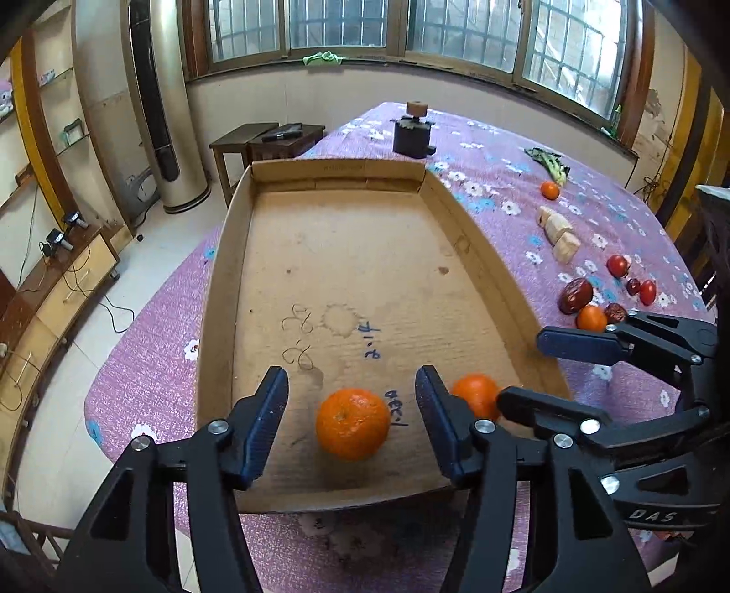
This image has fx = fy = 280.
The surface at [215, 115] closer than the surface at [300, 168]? no
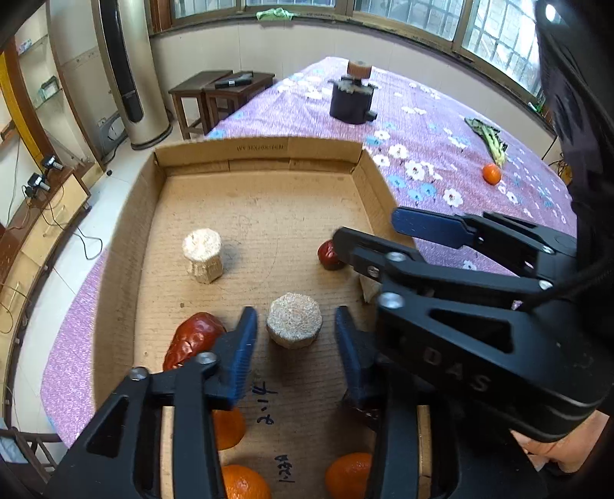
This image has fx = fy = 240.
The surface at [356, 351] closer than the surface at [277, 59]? yes
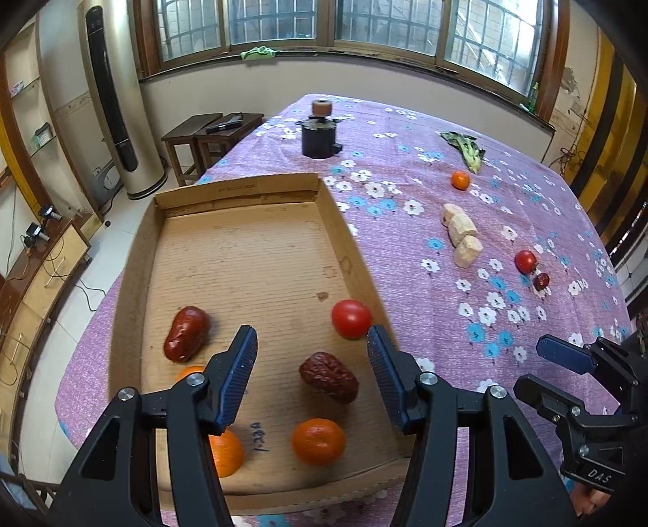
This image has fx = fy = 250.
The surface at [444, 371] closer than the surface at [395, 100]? yes
